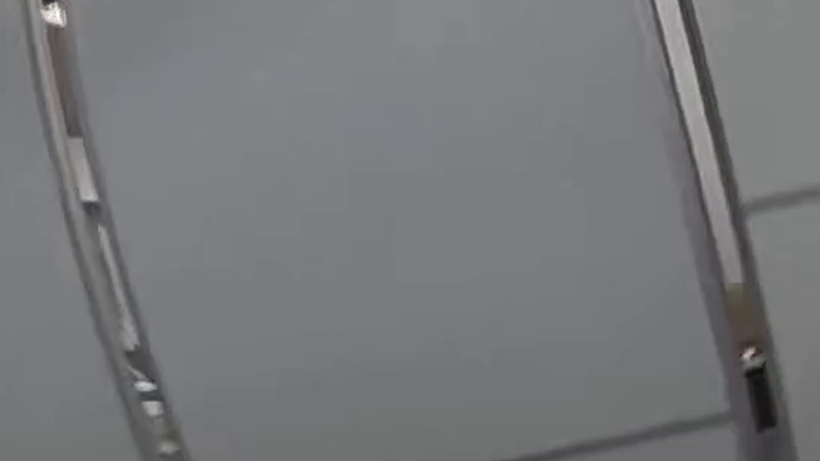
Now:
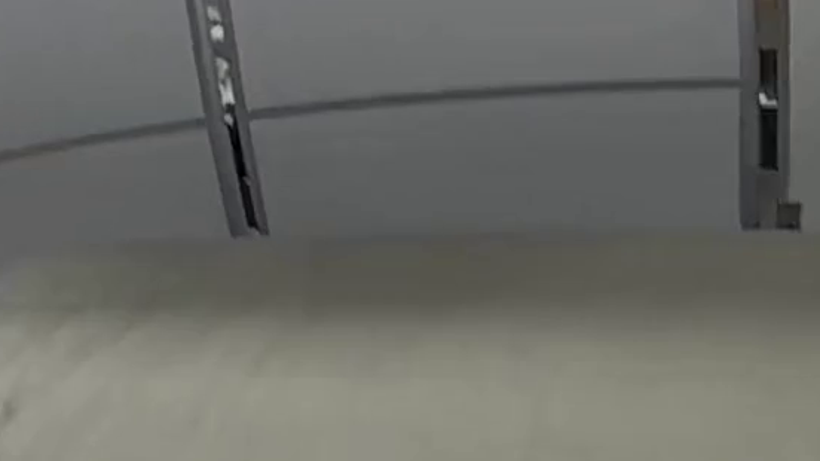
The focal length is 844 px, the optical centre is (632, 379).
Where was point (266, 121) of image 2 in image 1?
out of view
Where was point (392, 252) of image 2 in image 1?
out of view
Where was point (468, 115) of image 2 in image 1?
out of view
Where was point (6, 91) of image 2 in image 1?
out of view
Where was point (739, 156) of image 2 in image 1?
out of view
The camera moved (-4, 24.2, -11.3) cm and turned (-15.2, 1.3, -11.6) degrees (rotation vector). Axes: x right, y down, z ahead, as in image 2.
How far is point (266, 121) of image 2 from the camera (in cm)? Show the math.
In image 1: out of view, so can't triangulate
Estimated depth ~ 148.3 cm
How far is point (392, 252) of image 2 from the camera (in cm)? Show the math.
In image 1: out of view, so can't triangulate
Estimated depth ~ 107.0 cm
